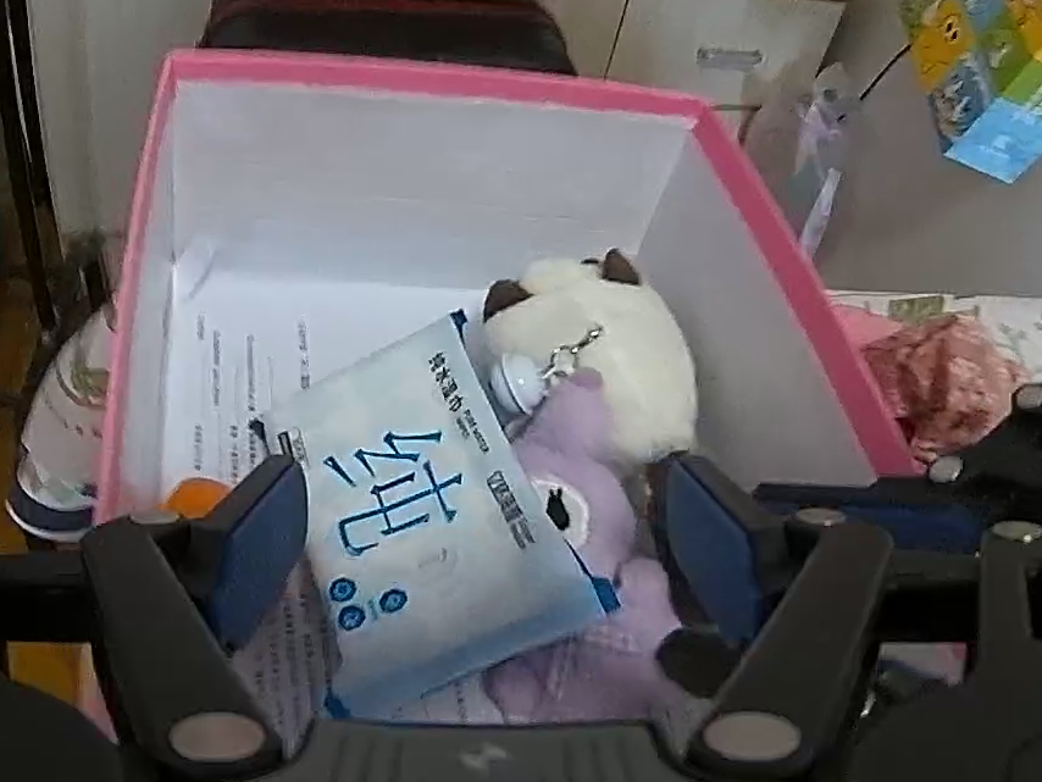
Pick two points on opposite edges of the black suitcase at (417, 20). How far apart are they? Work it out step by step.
Physical size ≈ 34.3 cm
Opposite edges: (212, 5), (561, 32)
Apparent size = sqrt((561 - 212)^2 + (32 - 5)^2) = 350 px
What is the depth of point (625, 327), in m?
0.301
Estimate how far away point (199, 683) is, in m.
0.068
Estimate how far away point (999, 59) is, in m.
0.773
